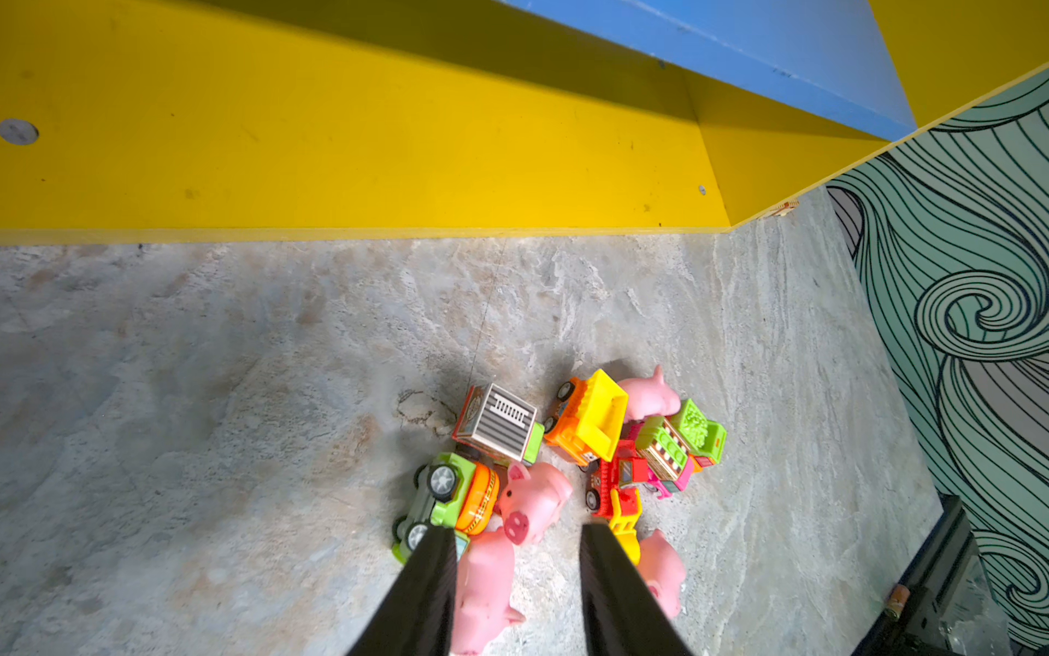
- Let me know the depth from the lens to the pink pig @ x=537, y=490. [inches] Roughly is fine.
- 7in
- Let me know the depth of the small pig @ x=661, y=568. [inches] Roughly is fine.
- 8in
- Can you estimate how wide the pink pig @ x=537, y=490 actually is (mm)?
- 30mm
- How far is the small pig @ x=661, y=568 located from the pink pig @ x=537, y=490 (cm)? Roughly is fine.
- 10cm
